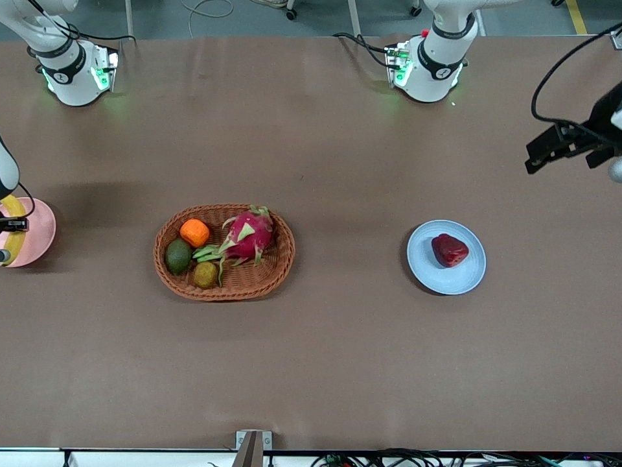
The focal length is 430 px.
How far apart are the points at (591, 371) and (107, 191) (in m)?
1.291
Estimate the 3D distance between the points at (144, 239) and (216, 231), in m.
0.197
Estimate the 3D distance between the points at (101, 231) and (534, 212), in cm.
117.0
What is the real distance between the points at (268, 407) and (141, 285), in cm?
43.3
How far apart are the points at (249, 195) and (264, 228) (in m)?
0.188
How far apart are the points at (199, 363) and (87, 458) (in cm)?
32.1
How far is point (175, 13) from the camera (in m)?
2.522
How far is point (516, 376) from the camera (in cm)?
100.6
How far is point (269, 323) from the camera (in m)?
1.059
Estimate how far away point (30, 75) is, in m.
1.336
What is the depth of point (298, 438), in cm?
95.7
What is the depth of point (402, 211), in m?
1.158
